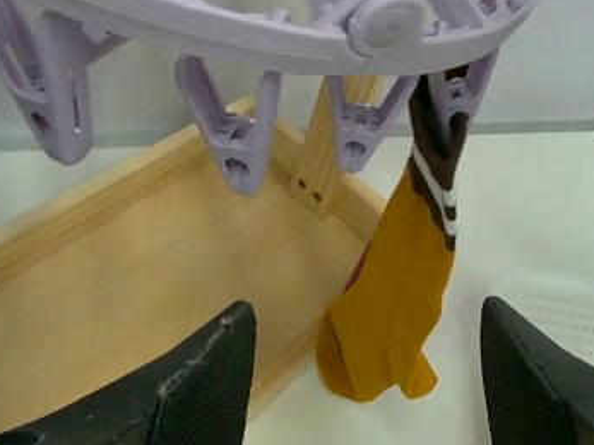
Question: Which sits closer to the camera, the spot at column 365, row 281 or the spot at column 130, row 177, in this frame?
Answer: The spot at column 365, row 281.

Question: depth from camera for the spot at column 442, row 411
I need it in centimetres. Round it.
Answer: Around 57cm.

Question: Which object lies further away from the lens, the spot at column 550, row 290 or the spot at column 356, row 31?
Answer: The spot at column 550, row 290.

